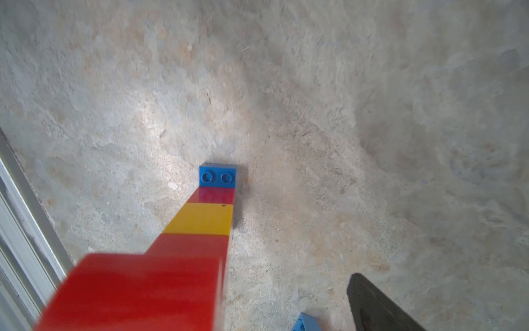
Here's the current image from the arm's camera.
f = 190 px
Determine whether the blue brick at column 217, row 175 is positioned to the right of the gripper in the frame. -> no
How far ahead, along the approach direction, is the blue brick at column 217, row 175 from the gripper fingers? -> The approach-axis offset between the TCP and the blue brick at column 217, row 175 is 3.5 inches.
